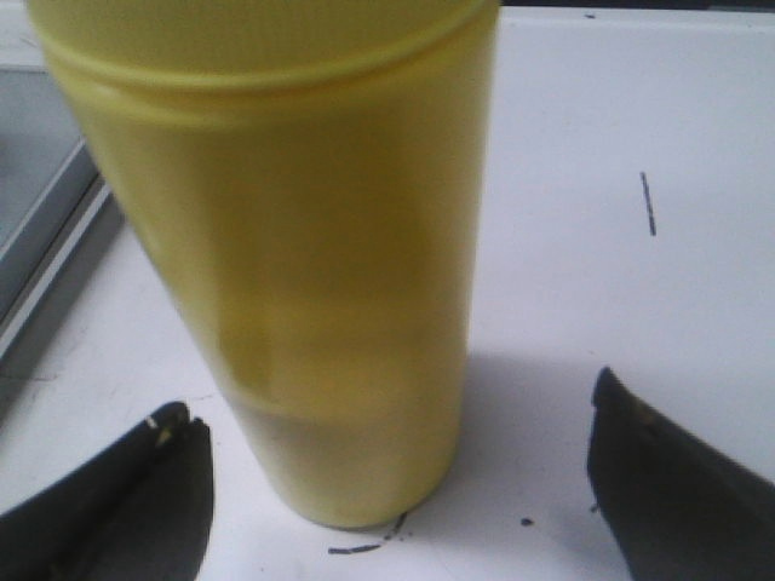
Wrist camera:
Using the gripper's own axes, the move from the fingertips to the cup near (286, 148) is 1.4cm left, 6.0cm up and 2.7cm back.
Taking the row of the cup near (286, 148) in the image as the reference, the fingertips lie below it.
